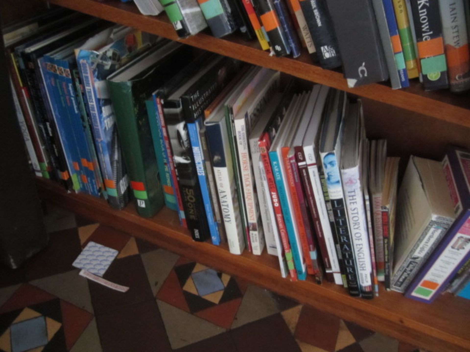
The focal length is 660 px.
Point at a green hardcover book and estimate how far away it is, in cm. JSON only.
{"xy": [137, 119], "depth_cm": 116.0}
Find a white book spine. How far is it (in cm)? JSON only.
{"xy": [322, 212], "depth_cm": 107.9}
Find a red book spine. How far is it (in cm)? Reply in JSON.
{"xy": [276, 204], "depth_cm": 110.6}
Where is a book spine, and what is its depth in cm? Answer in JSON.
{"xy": [105, 139], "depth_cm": 121.6}
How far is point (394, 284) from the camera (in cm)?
114.5
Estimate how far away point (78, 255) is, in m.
1.333
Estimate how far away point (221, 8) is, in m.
0.945
